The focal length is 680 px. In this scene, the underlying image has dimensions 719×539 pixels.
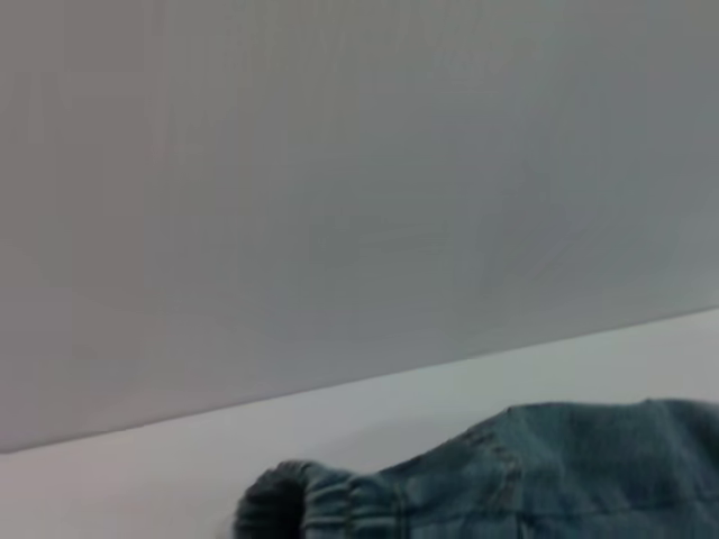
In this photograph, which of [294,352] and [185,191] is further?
[294,352]

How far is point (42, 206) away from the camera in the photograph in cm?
25.8

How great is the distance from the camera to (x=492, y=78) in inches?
12.41

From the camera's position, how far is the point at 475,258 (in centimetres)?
38.4

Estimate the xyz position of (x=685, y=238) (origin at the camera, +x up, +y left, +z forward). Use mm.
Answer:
(23, -220, 457)

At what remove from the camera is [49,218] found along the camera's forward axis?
26.3cm

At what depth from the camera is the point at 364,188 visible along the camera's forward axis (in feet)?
1.05

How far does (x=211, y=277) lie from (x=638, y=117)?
0.24 metres

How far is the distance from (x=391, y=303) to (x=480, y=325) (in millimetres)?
76

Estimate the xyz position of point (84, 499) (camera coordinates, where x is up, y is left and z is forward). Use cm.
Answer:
(-9.7, 11.5, 29.7)

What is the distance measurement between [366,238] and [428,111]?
2.69 inches

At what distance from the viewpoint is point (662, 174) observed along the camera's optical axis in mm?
405

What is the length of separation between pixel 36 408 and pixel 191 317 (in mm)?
78

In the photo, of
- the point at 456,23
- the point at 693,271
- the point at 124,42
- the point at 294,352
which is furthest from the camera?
the point at 693,271

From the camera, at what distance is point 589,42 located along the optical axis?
0.32 m

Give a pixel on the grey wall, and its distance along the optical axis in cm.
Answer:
[360,170], 31.2 cm

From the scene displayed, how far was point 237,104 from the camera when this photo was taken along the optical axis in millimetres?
269

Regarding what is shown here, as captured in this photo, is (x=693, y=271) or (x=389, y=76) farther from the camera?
(x=693, y=271)
